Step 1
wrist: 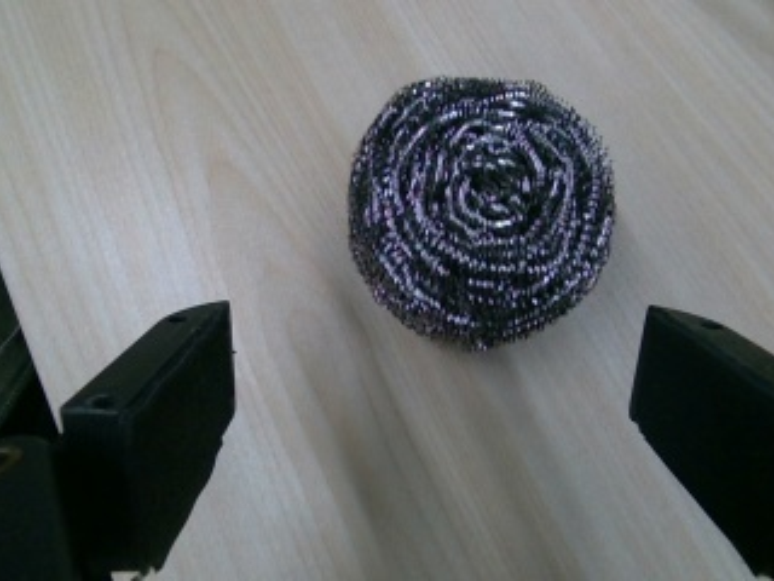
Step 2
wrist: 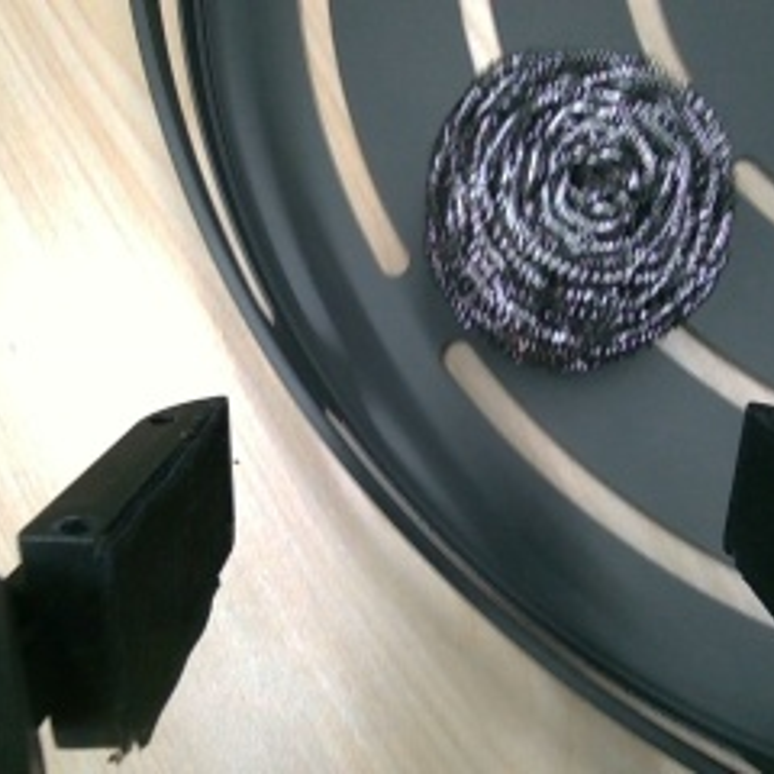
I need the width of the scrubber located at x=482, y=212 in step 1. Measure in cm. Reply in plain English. For the scrubber located at x=482, y=212 in step 1, the width is 5.7 cm.
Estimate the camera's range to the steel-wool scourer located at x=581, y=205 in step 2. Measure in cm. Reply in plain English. The steel-wool scourer located at x=581, y=205 in step 2 appears at a camera distance of 12.9 cm.
